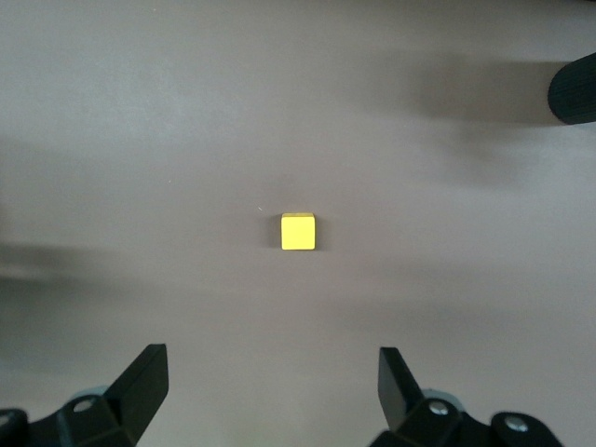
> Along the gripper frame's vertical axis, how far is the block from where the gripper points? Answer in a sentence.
In the gripper frame, the vertical correction needed to align with the block is 0.5 centimetres up.
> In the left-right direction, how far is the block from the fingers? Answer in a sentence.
The left/right gap between the gripper fingers and the block measures 1.2 centimetres to the right.
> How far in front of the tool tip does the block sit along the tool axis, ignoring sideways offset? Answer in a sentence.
Projected onto the approach axis, the distance from the fingertips to the block comes to 37.8 centimetres.
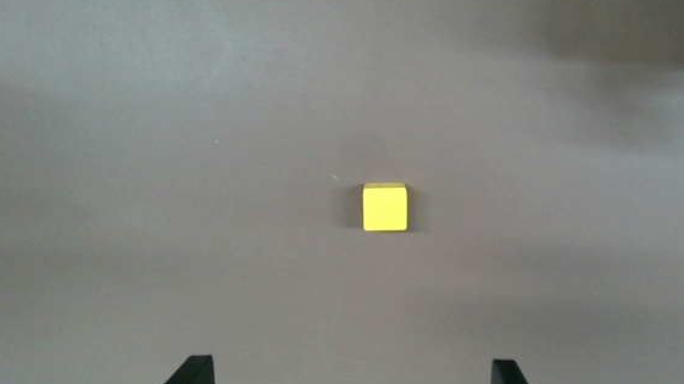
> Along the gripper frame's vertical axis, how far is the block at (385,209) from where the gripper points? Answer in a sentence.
In the gripper frame, the vertical correction needed to align with the block at (385,209) is 0.5 centimetres up.
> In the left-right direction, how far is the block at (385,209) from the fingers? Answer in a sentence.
The left/right gap between the gripper fingers and the block at (385,209) measures 1.2 centimetres to the right.
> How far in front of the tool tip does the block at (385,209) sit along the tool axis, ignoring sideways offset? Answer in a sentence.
Projected onto the approach axis, the distance from the fingertips to the block at (385,209) comes to 37.7 centimetres.
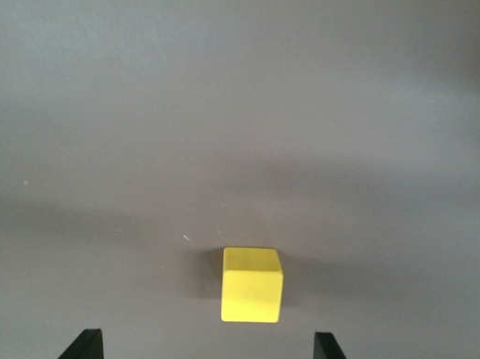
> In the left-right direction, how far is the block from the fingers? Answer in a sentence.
The left/right gap between the gripper fingers and the block measures 2.6 centimetres to the right.
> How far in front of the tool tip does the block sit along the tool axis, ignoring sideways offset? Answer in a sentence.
Projected onto the approach axis, the distance from the fingertips to the block comes to 13.3 centimetres.
